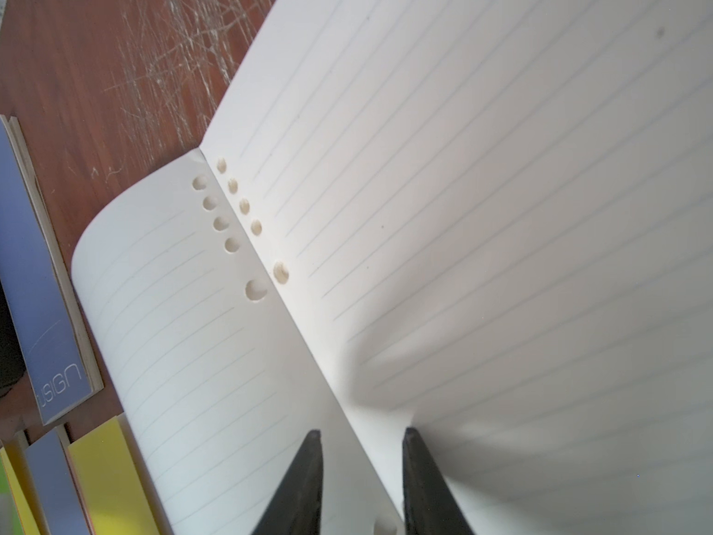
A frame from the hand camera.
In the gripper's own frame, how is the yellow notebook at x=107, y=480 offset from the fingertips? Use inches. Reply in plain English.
In the gripper's own frame, the offset from the fingertips to the yellow notebook at x=107, y=480 is 7.6 in to the left, 5.6 in down and 3.0 in forward.
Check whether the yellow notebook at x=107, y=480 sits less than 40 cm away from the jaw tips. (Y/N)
Y
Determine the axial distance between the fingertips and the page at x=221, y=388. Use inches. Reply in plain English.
Depth-wise, along the approach, the page at x=221, y=388 lies in front of the fingers by 0.9 in.
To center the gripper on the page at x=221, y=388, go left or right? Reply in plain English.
With the gripper as reference, the page at x=221, y=388 sits to the left.
